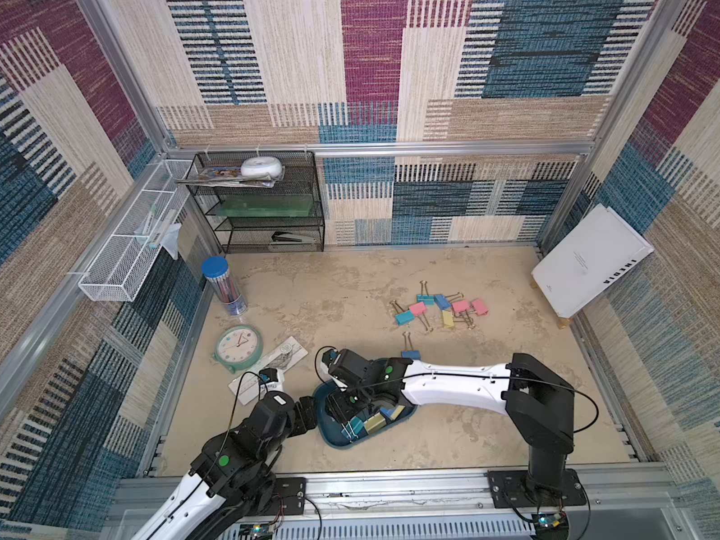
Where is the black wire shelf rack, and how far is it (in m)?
(260, 200), 1.085 m
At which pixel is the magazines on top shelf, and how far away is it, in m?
(252, 173), 0.885 m
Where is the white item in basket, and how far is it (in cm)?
(169, 241), 79.1 cm
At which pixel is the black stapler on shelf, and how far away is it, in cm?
(278, 236), 112.3 cm
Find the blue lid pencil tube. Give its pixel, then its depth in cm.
(216, 270), 91.4 cm
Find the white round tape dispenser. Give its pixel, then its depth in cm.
(257, 166), 91.4 cm
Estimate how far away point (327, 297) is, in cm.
109.7
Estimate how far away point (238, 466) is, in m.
0.54
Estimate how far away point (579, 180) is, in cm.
103.4
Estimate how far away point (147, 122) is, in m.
0.87
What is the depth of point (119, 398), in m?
0.78
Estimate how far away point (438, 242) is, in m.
1.26
